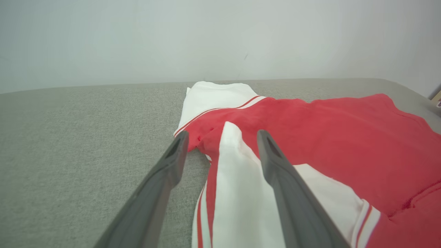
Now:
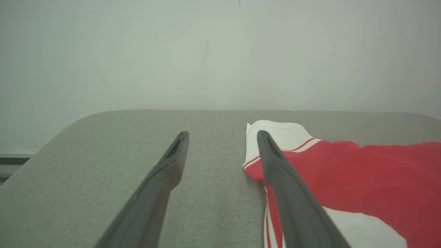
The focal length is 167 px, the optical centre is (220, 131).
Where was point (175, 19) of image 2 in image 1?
out of view
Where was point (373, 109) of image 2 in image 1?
[337, 78]
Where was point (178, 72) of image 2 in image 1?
[102, 31]
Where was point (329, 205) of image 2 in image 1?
hidden
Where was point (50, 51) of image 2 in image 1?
out of view
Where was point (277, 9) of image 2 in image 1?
out of view
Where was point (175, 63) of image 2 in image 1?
[95, 18]
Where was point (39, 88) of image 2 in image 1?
out of view
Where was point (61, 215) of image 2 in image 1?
out of view
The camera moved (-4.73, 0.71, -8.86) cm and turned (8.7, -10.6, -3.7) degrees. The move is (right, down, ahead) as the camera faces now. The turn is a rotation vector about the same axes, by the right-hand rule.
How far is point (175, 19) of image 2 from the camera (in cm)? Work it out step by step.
In image 1: out of view, so can't triangulate
Estimated depth ≈ 43.6 cm
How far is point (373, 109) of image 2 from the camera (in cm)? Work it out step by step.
In image 1: (337, 78)
Lens distortion: too large to triangulate
Estimated depth ≈ 63.3 cm
